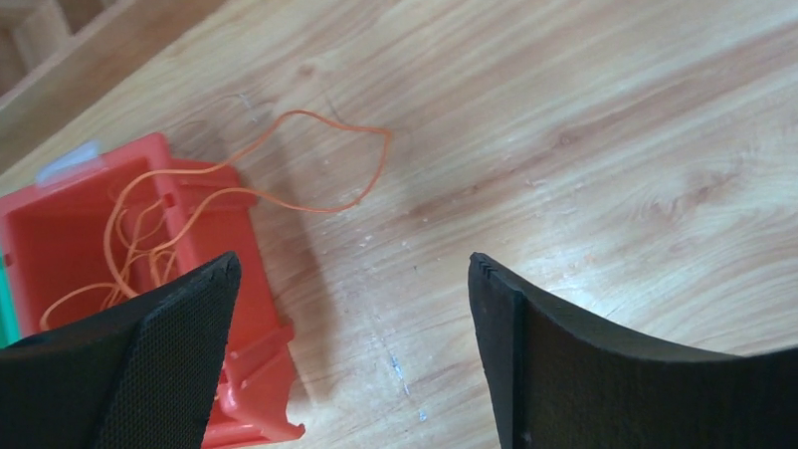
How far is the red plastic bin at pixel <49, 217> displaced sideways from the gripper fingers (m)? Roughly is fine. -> I'd say 0.19 m left.
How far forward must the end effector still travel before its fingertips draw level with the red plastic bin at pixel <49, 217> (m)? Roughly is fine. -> Close to 0.08 m.
